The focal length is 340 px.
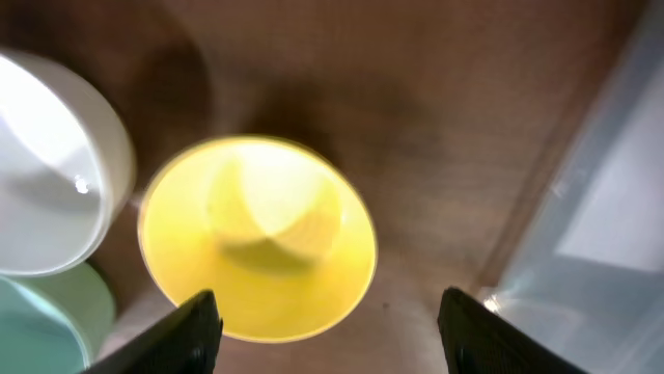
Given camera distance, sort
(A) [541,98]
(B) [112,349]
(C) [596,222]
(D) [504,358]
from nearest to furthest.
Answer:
(D) [504,358], (A) [541,98], (C) [596,222], (B) [112,349]

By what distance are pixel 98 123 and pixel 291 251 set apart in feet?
0.423

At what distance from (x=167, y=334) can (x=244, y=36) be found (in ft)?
0.504

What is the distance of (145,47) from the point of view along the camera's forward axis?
7.04 inches

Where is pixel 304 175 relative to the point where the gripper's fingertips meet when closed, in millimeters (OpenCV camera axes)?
(-16, -41, 105)

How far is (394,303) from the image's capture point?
0.784ft

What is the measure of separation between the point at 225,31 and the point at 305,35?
0.042 metres

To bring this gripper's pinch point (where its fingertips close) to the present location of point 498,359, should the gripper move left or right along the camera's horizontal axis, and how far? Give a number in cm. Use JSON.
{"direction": "right", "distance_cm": 3.3}

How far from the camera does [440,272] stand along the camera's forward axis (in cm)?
22.8

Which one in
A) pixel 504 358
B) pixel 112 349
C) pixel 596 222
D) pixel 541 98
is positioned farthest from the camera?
pixel 112 349

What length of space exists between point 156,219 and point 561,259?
24.8cm

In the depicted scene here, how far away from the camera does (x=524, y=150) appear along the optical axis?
7.61 inches

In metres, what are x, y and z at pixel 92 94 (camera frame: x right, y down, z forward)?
(-0.131, -0.051, 0.181)

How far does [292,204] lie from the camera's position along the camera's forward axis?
8.21 inches

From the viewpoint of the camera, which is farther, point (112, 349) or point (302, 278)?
point (112, 349)

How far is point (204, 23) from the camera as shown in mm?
174

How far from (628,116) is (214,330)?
23.0cm

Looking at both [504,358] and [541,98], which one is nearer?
[504,358]

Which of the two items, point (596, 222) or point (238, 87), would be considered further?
point (596, 222)

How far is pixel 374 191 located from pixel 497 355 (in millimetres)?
146

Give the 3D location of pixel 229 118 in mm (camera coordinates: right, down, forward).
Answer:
(-59, -39, 192)

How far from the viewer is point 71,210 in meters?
0.219

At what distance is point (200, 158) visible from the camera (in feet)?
0.536

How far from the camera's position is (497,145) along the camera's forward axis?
0.634 ft

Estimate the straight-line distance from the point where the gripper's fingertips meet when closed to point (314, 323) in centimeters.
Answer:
10.8

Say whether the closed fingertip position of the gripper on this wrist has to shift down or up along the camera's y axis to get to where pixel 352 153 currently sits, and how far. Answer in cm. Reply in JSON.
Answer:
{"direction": "up", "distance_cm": 5.4}

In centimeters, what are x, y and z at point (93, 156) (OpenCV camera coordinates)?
(-11.1, -1.5, 15.5)
